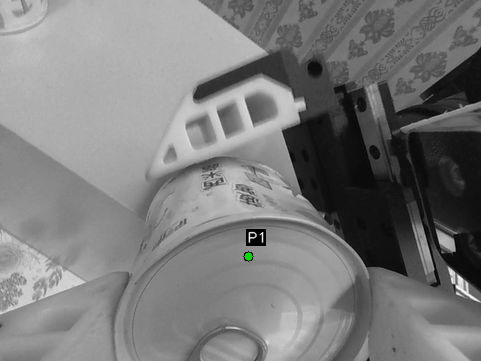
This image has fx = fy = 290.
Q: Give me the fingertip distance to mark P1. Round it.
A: 2 centimeters
